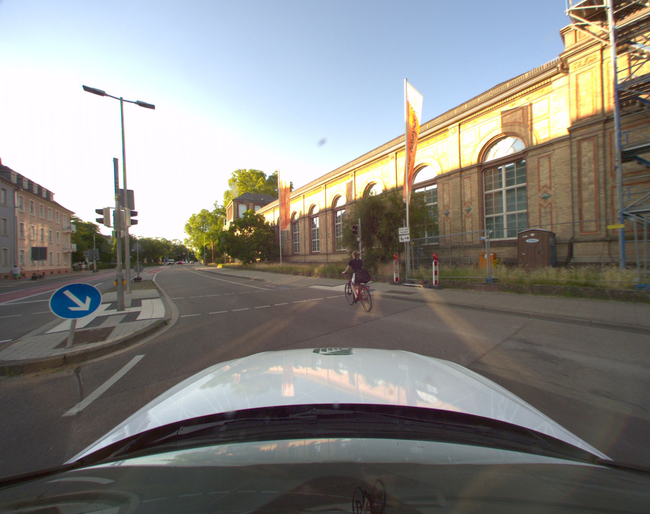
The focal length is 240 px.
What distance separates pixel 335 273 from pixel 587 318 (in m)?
12.2

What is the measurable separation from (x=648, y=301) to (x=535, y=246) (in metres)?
5.10

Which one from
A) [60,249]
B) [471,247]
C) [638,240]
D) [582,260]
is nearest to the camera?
[638,240]

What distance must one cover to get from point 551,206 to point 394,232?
24.2 ft

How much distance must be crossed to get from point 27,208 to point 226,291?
41042mm

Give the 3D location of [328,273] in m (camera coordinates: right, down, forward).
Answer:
(-0.06, 1.22, 17.00)

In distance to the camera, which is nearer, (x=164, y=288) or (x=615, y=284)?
(x=615, y=284)

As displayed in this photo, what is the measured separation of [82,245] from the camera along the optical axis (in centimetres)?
5800

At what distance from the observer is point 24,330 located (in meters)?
5.59

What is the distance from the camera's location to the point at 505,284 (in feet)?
28.3

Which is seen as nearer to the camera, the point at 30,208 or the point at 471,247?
the point at 471,247

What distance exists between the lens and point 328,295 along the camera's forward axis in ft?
33.0

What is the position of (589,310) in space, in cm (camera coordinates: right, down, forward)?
(627, 132, 586)

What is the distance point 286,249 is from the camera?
3565 cm

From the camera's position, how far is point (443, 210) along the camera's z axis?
52.7 feet

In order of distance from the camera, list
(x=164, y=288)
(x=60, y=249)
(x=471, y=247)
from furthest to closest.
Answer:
(x=60, y=249) > (x=471, y=247) > (x=164, y=288)

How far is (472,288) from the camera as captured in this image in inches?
373

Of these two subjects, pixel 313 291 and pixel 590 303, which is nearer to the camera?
pixel 590 303

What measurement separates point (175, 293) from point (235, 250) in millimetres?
26336

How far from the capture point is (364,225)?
14.9 m

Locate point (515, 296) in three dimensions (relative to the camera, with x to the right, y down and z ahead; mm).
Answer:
(6001, 1297, 7831)

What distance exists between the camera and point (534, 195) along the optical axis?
40.0ft

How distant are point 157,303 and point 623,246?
696 inches
